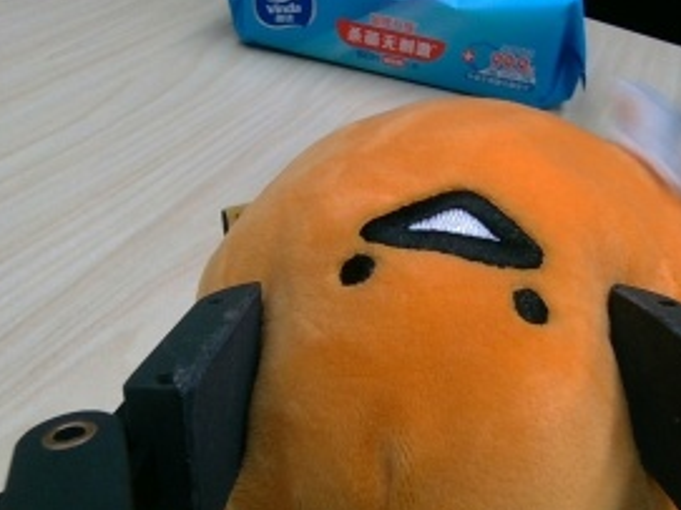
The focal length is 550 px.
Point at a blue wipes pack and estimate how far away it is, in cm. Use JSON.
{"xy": [476, 38], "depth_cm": 28.9}
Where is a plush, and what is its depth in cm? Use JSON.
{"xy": [441, 239], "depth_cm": 8.3}
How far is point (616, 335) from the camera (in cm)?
8.3
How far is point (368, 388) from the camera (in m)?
0.076
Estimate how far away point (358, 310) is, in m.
0.080
